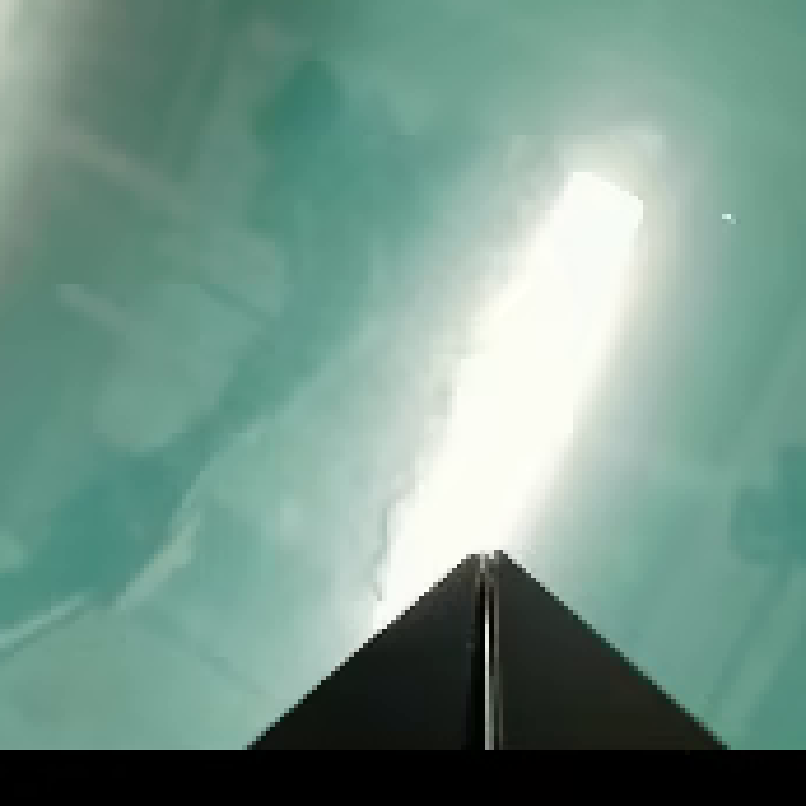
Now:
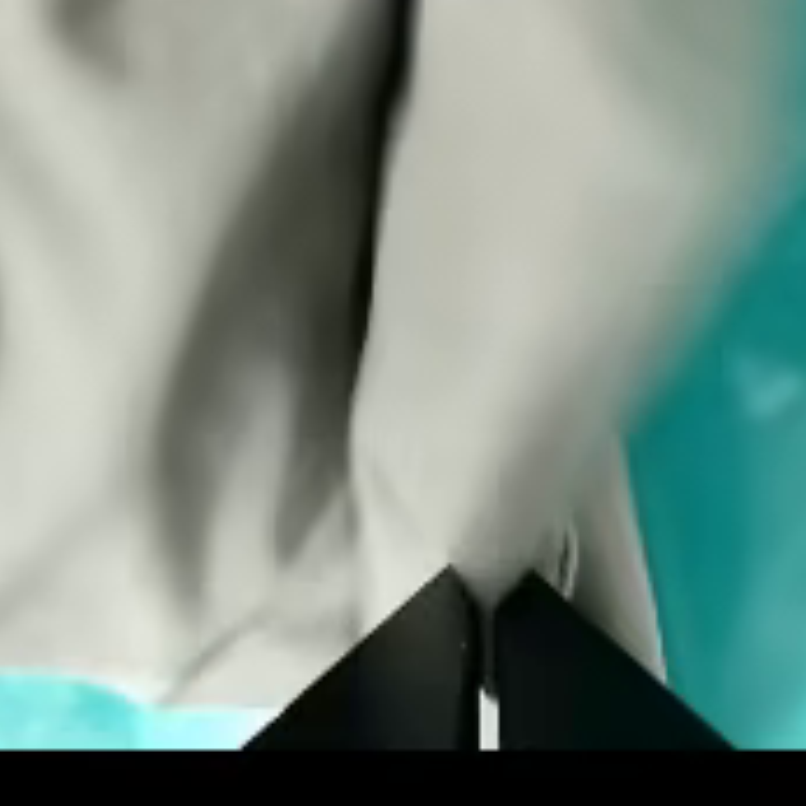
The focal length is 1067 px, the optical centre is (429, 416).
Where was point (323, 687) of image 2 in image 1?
on the gripper
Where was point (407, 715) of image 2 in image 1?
on the gripper
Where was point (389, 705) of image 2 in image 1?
on the gripper
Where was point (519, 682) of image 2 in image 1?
on the gripper
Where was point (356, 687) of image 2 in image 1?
on the gripper
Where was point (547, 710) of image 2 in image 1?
on the gripper
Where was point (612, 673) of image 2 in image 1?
on the gripper
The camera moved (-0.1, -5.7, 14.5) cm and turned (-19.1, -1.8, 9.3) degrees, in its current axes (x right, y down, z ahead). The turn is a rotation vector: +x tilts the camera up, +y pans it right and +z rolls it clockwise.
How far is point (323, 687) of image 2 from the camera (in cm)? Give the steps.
Match in image 1: it moves with the camera, so can't triangulate
Depth ≈ 11.9 cm
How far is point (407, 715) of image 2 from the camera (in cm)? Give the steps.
Match in image 1: it moves with the camera, so can't triangulate
Depth ≈ 11.3 cm
